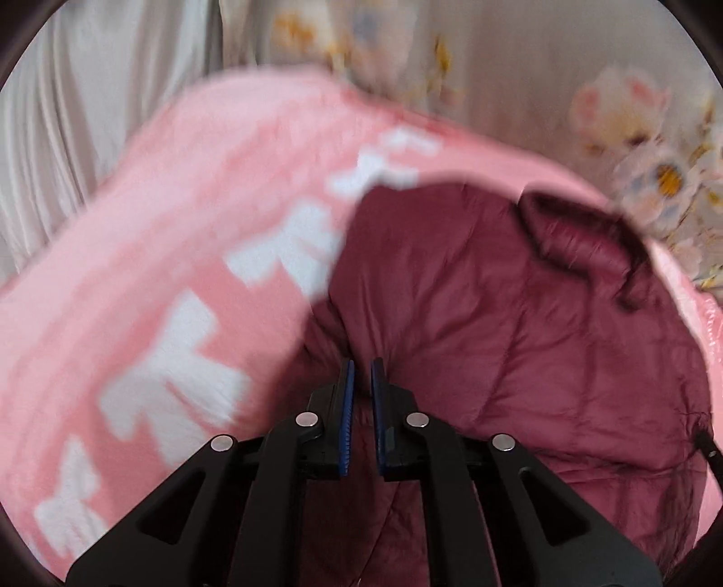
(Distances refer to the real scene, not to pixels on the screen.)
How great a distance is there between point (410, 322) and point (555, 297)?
0.467ft

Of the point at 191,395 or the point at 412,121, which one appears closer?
the point at 191,395

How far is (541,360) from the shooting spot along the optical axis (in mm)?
156

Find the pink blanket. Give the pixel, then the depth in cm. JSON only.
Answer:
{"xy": [136, 271], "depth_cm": 19.4}

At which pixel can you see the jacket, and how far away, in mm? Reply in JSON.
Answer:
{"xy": [497, 316], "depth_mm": 174}

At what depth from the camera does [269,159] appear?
0.992 ft

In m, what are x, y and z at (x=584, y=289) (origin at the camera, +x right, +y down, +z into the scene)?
(0.223, -0.004, 0.212)

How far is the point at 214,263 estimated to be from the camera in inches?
8.13

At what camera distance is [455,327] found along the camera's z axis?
16.7 cm

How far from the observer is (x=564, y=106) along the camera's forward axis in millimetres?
271

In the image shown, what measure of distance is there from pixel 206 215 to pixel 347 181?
164 mm

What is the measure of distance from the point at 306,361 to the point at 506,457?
119 mm

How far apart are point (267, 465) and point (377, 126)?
466 millimetres

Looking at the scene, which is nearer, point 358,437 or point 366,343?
point 358,437

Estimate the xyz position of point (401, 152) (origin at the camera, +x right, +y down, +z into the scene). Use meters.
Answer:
(0.058, -0.201, 0.359)

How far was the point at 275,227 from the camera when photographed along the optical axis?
24.3cm

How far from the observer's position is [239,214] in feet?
0.847

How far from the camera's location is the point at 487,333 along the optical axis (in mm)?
164

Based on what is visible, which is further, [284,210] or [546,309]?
[284,210]
